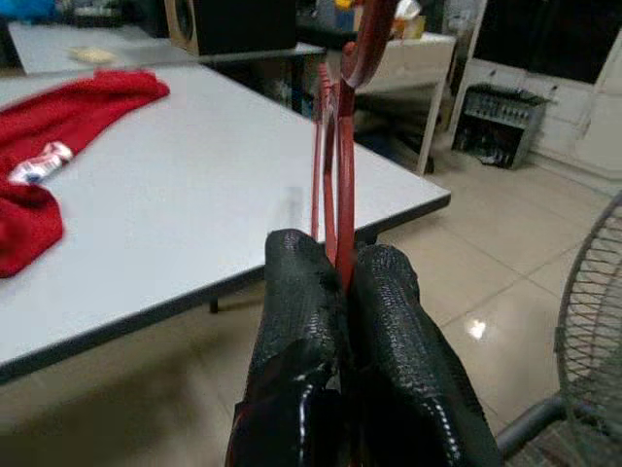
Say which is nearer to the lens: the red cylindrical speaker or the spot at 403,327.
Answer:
No red cylindrical speaker in view, so I can't say.
At which pixel can you see the wooden speaker, and how far away, in inches?
Answer:
228,25, 35.1in
